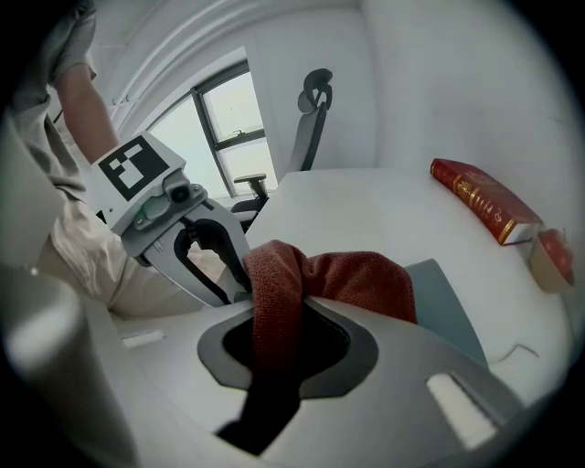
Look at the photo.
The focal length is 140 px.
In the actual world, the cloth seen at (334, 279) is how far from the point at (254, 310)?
6.3 centimetres

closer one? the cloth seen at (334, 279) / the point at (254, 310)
the point at (254, 310)

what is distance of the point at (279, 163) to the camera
141.9 centimetres

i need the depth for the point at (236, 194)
227.5 centimetres

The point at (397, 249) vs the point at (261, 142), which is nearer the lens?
the point at (397, 249)

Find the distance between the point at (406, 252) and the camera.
14.0 centimetres

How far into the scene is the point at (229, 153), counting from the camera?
177.0 centimetres

